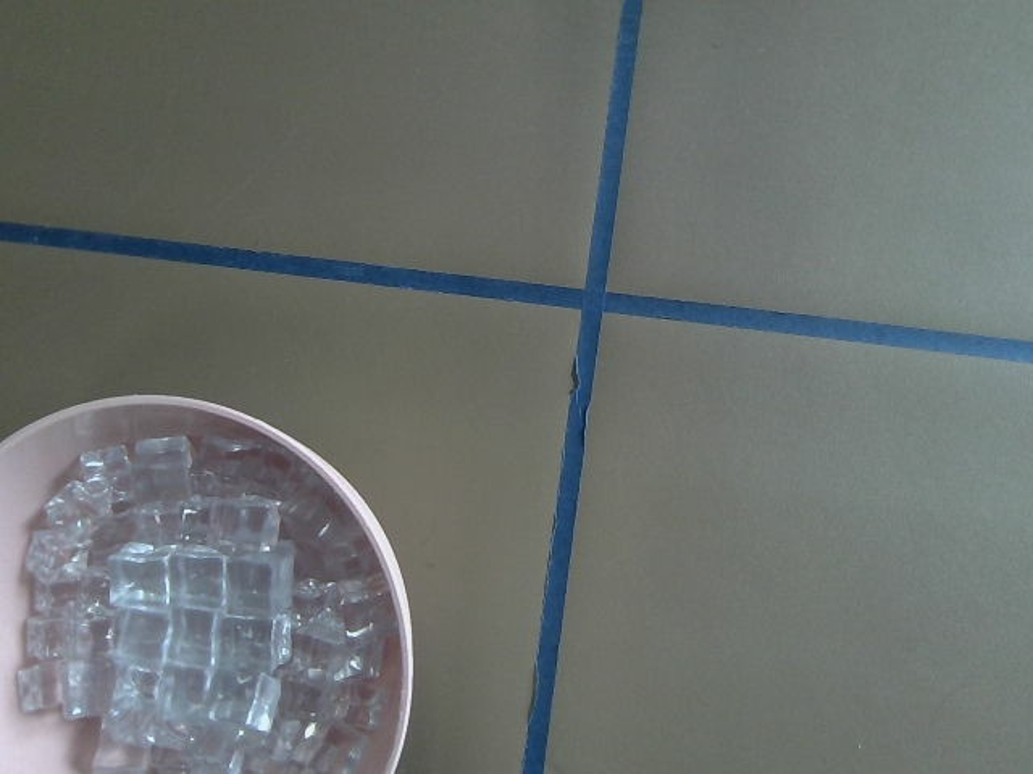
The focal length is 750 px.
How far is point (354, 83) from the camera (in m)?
0.381
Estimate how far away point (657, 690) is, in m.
0.363
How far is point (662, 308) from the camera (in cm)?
36.9
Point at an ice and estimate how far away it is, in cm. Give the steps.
Location: (41, 678)
Opposite edges: (37, 665), (43, 708)
Size in pixels = √((43 − 37)² + (708 − 665)²) = 43 px
Actual size ≈ 1.9 cm
Distance = focal length × actual size ÷ size in pixels = 750 × 1.9 ÷ 43 = 33.1 cm
